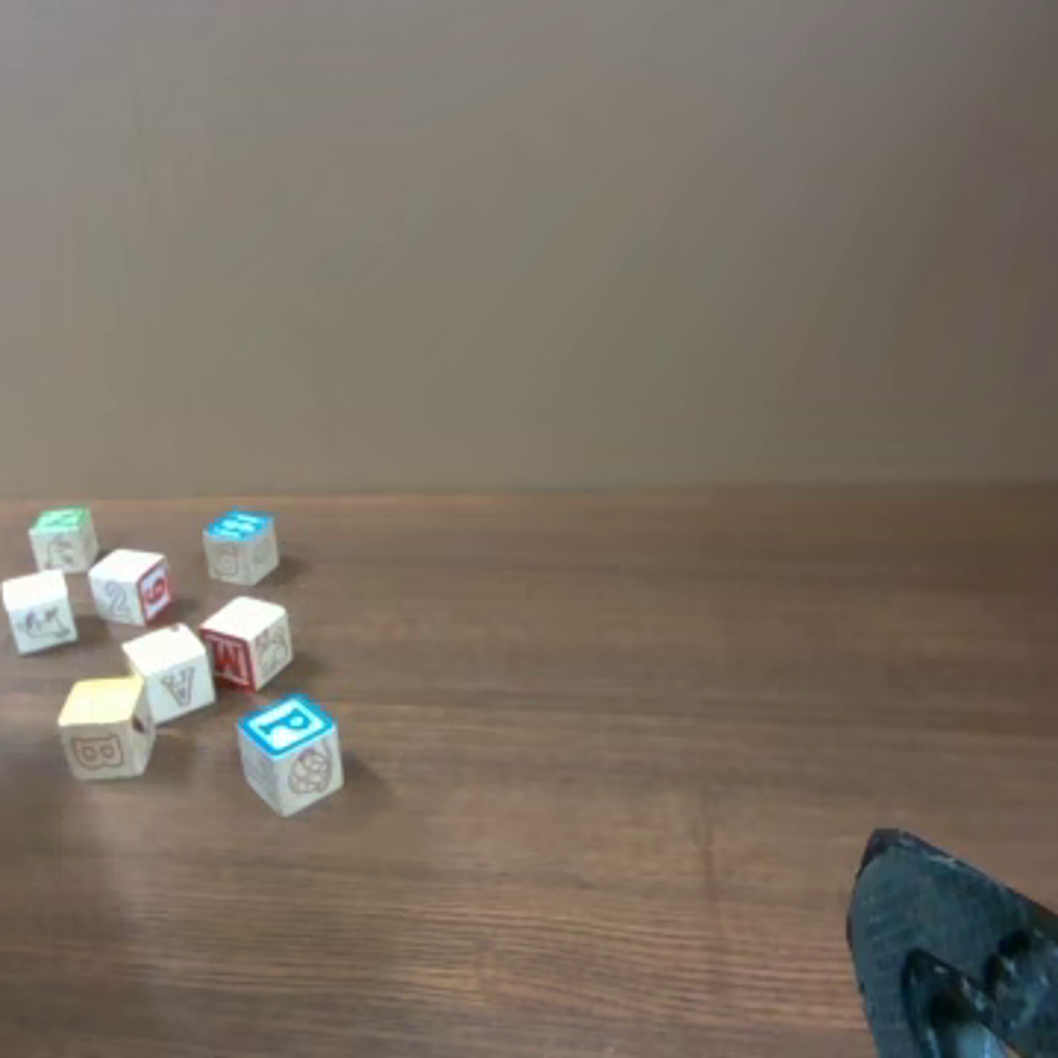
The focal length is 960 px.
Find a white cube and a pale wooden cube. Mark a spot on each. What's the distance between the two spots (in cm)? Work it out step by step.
White cube: at (289, 733), depth ≈ 36.7 cm
Pale wooden cube: at (104, 721), depth ≈ 38.4 cm
Difference across the image ≈ 7.7 cm
Depth difference = 38.4 − 36.7 = 1.7 cm
Distance = √(difference across the image² + depth difference²) = √(7.7² + 1.7²) = 7.9 cm
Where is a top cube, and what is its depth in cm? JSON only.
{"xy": [242, 542], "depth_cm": 52.8}
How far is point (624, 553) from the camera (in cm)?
54.4
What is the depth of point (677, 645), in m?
0.457
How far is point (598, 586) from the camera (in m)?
0.512
